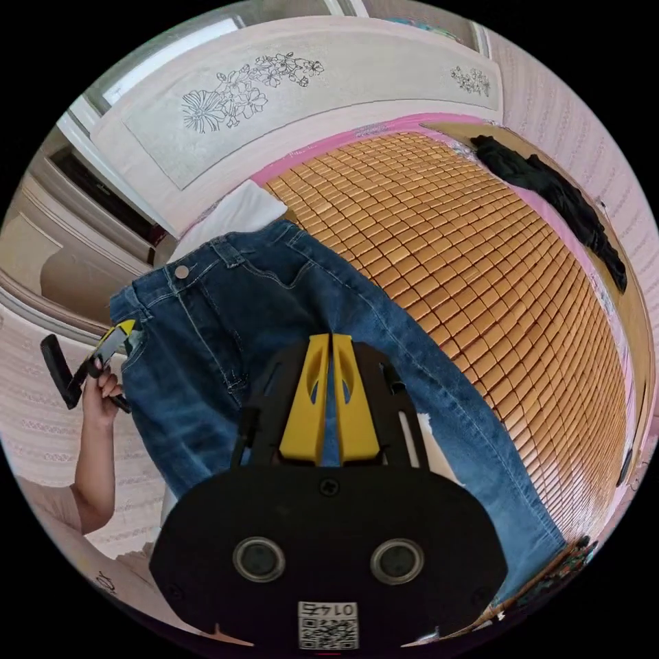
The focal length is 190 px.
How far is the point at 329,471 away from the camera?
0.047 meters

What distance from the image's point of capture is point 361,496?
41 millimetres

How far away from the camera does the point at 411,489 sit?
0.041 metres

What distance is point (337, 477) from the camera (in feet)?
0.151

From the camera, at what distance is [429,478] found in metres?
0.043

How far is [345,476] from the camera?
0.151 ft
